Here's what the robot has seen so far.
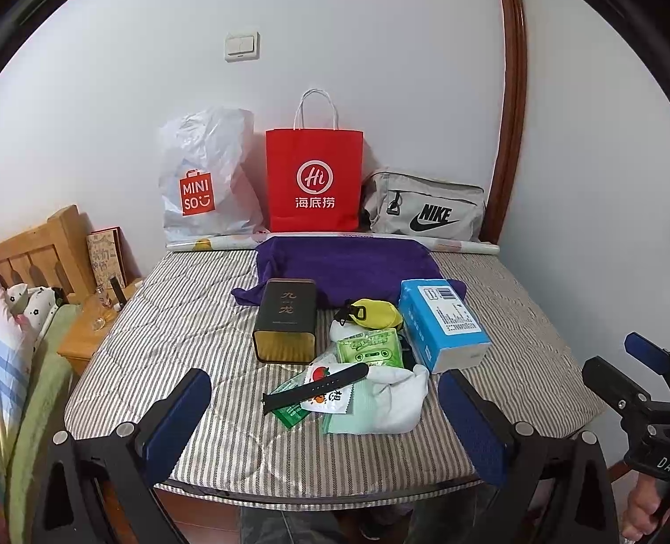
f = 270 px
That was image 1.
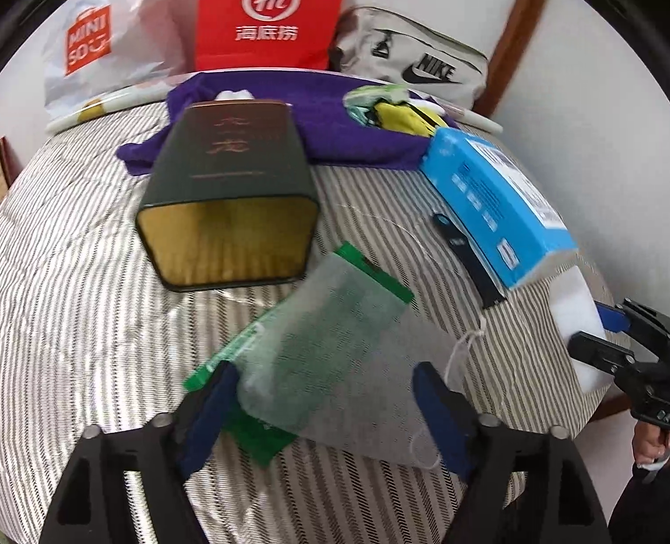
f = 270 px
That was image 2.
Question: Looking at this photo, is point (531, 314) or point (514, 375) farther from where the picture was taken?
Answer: Point (531, 314) is more distant.

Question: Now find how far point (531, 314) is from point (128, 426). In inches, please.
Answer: Looks like 11.4 inches.

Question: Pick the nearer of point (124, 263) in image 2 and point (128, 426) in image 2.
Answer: Point (128, 426) in image 2 is closer.

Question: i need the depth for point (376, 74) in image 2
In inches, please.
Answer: About 15.1 inches from the camera.

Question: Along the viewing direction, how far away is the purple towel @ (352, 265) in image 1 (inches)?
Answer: Its depth is about 22.7 inches.

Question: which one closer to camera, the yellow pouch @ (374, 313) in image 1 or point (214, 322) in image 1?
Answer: The yellow pouch @ (374, 313) in image 1 is closest.

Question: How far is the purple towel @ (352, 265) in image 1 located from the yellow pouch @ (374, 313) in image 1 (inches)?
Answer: Around 9.9 inches, point to point.

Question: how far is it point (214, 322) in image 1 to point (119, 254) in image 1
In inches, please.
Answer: That's roughly 24.9 inches.

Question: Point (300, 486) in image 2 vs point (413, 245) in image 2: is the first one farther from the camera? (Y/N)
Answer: N

